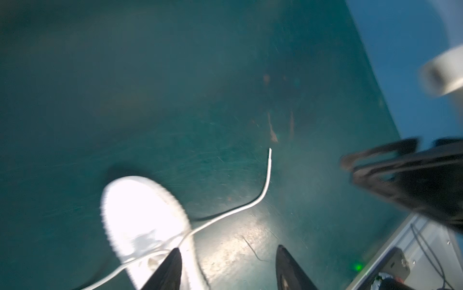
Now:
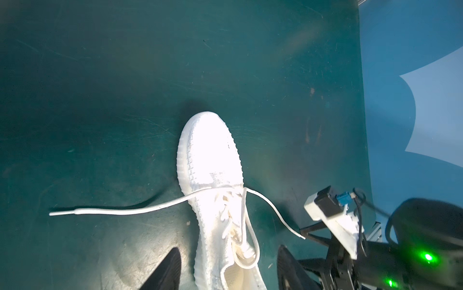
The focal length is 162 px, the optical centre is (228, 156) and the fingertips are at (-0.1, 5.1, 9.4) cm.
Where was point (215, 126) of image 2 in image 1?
[129, 190]
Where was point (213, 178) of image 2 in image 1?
[136, 245]
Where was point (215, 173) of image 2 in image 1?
[145, 234]
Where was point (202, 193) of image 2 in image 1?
[126, 265]
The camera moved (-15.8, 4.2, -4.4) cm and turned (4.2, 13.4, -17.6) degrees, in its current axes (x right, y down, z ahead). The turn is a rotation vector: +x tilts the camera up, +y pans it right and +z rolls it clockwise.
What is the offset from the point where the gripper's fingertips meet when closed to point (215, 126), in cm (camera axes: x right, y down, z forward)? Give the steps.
Same point in image 1: (129, 190)
Lens distortion: small
With the camera's turn undone = (129, 190) rotated by (-4.2, -13.4, 17.6) degrees = (56, 165)
Shift in x = 56 − 215 = -159 px
Pixels from centre = 56 − 228 = -172 px
Depth = (focal length × move right − pixels from centre × move ahead) / shift = (162 × (-15.8) − (-172) × (-4.4)) / (-159) = (-2559.6 − 756.8) / (-159) = -3316.4 / (-159) = 20.9 cm
Right of the camera ≈ -1.6 cm
Down from the camera ≈ -3.6 cm
Offset = (right, down, depth) − fingertips = (-1.6, -3.6, 20.9) − (-0.1, 5.1, 9.4) = (-1.5, -8.7, 11.5) cm
If I closed now, would that point be between the fingertips? no
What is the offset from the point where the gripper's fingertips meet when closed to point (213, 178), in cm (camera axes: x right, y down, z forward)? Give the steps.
Same point in image 1: (136, 245)
Lens distortion: small
With the camera's turn undone = (136, 245) rotated by (-4.2, -13.4, 17.6) degrees = (38, 235)
Shift in x = 38 − 213 = -175 px
Pixels from centre = 38 − 228 = -190 px
Depth = (focal length × move right − pixels from centre × move ahead) / shift = (162 × (-15.8) − (-190) × (-4.4)) / (-175) = (-2559.6 − 836) / (-175) = -3395.6 / (-175) = 19.4 cm
Right of the camera ≈ -1.8 cm
Down from the camera ≈ 2.4 cm
Offset = (right, down, depth) − fingertips = (-1.8, 2.4, 19.4) − (-0.1, 5.1, 9.4) = (-1.7, -2.7, 10.0) cm
If I closed now, would that point be between the fingertips? no
